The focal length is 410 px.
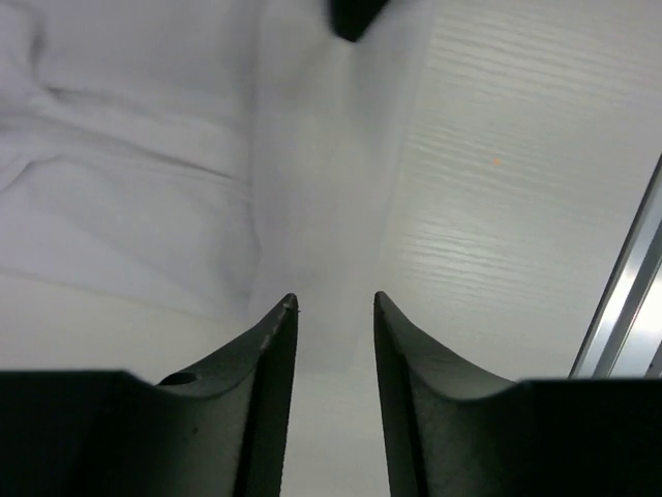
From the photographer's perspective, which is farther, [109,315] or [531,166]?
[109,315]

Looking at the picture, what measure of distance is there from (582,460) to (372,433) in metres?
0.262

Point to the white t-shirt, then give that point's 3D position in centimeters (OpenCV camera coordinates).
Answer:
(134, 186), at (-11.5, -3.6, 23.0)

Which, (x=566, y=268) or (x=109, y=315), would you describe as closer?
(x=566, y=268)

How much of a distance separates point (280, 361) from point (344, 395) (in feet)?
0.563

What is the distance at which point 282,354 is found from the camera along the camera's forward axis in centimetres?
10.9

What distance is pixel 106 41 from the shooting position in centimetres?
20.9

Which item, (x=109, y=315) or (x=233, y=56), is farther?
(x=109, y=315)

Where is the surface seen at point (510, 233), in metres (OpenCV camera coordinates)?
(0.097, -0.009, 0.226)

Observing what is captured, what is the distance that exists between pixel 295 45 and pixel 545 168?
0.146 metres

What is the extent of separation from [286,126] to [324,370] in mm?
149

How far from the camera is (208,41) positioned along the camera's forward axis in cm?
20.7

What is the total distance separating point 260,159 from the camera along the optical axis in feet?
0.727

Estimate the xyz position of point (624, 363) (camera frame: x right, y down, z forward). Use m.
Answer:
(0.173, 0.068, 0.242)

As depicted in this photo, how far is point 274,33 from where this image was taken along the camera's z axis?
204 millimetres

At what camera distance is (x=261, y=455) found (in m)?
0.081

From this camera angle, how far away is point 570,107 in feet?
0.676

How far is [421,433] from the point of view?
6.4 centimetres
